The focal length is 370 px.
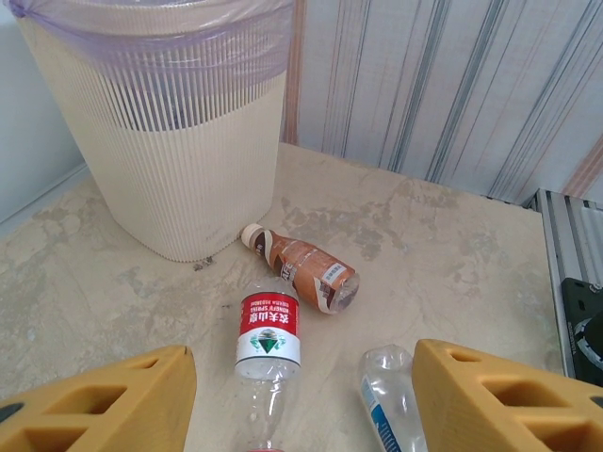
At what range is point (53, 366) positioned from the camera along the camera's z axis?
0.37 m

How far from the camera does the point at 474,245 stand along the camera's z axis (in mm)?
532

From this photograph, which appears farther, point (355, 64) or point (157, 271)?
point (355, 64)

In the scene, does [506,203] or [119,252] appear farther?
[506,203]

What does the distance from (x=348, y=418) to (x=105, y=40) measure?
382mm

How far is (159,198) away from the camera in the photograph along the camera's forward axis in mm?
392

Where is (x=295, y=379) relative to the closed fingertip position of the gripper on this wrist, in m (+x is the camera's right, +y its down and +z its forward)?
(-0.003, 0.125, 0.280)

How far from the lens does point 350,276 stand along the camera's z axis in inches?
15.67

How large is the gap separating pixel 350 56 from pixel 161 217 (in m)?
0.43

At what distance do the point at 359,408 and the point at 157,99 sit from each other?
34.2 cm

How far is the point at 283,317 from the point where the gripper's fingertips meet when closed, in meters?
0.27

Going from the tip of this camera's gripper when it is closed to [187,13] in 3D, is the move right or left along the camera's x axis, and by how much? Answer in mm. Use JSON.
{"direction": "left", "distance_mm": 83}

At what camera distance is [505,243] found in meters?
0.54

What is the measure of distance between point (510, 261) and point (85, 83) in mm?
546

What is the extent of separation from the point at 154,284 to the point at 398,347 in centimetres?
29.1

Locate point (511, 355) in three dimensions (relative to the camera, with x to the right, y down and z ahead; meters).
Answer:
(0.240, 0.148, 0.409)

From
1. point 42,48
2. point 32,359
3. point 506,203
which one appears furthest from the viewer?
point 506,203

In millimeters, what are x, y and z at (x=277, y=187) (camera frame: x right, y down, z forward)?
(-33, -58, 601)

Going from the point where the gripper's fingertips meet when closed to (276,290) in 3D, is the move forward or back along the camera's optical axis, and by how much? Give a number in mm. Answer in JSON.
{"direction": "forward", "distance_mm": 283}

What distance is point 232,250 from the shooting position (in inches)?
19.57

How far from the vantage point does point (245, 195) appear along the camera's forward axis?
1.537 feet

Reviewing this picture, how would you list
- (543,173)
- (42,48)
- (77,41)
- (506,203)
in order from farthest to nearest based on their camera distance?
(506,203), (543,173), (42,48), (77,41)

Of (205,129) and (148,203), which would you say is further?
(148,203)

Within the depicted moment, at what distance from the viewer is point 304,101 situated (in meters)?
0.71

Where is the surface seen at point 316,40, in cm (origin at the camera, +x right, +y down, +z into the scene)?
(3.2, -31.6, 62.9)

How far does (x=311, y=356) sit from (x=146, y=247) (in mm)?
263

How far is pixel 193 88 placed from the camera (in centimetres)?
31.7
